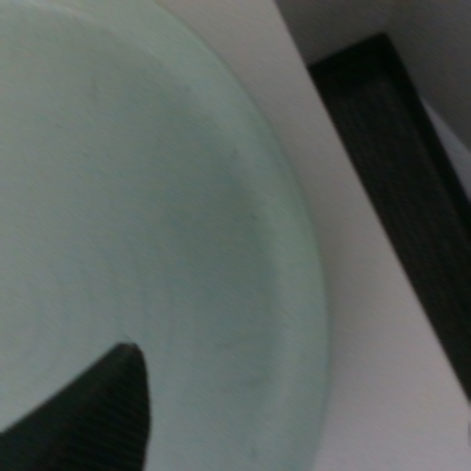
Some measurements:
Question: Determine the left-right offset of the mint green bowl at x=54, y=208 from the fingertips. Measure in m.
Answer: 0.069 metres left

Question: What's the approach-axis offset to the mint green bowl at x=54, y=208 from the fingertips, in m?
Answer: 0.058 metres

